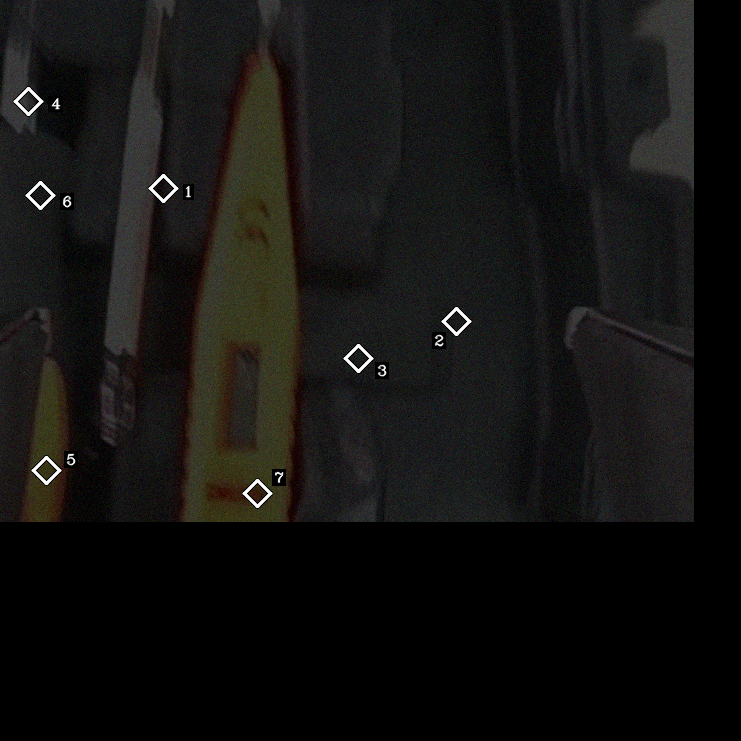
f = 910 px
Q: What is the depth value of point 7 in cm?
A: 14
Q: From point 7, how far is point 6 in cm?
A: 6
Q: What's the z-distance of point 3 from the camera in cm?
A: 17
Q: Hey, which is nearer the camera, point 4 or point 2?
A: point 4
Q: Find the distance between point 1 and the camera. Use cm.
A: 16
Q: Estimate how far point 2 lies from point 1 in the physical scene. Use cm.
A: 6
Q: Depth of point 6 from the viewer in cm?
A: 15
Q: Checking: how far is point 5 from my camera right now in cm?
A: 13
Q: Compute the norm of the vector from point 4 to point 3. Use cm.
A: 8
